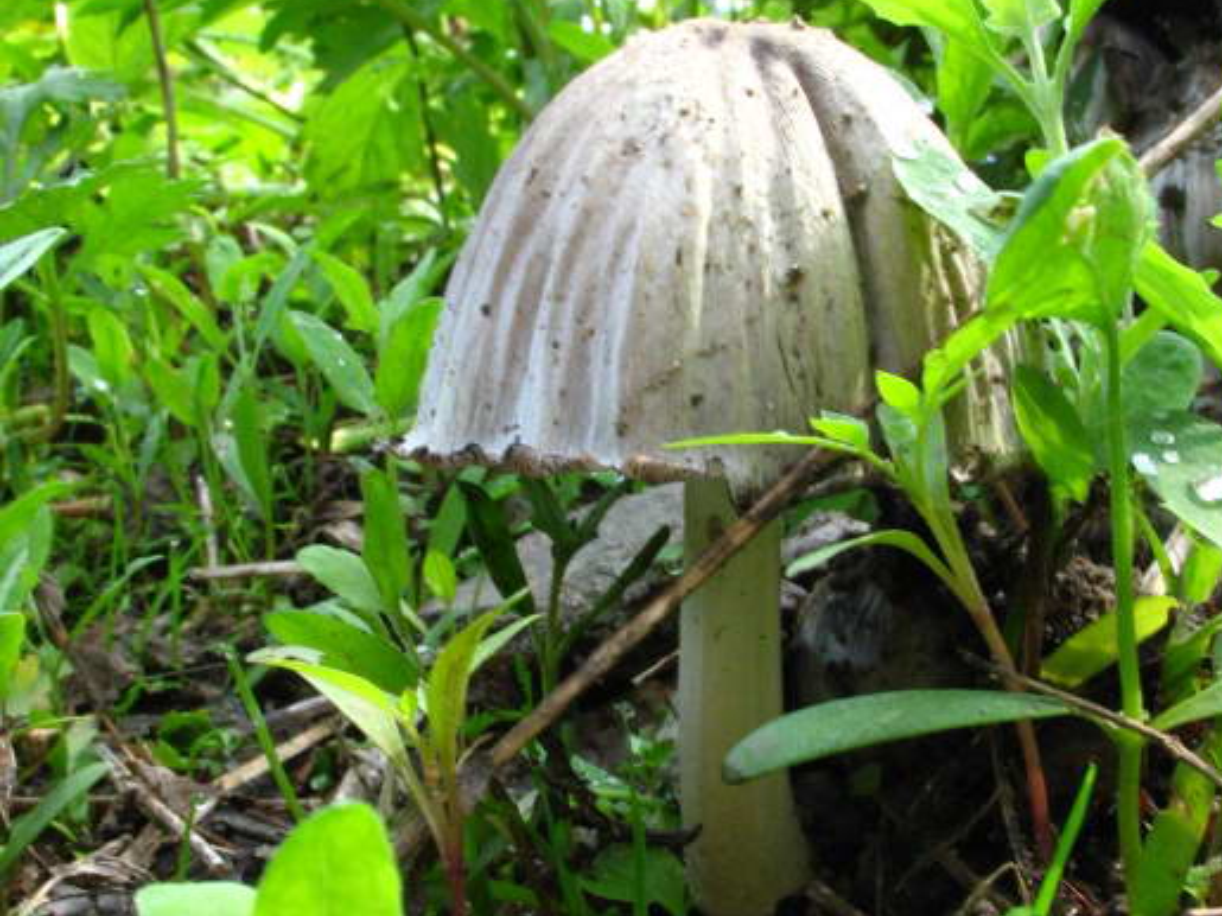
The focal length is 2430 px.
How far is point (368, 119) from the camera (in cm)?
50.4
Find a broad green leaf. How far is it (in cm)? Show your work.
Position in the image: (876, 724)
Endpoints: (727, 755), (1064, 703)
Size in the image = sqrt((1064 - 727)^2 + (755 - 703)^2) = 341 px
Actual size ≈ 3.5 cm
Depth = focal length * actual size / size in the image = 2430 * 3.5 / 341 = 24.9 cm
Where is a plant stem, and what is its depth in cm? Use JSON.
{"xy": [1123, 625], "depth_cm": 25.2}
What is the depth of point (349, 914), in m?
0.194
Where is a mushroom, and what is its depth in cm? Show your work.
Position in the image: (703, 333)
Endpoints: (703, 20), (703, 910)
Size in the image = 910 - 20 = 890 px
Actual size ≈ 10.1 cm
Depth = focal length * actual size / size in the image = 2430 * 10.1 / 890 = 27.6 cm
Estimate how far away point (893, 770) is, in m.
0.309
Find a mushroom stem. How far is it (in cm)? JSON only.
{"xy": [729, 710], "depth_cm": 30.3}
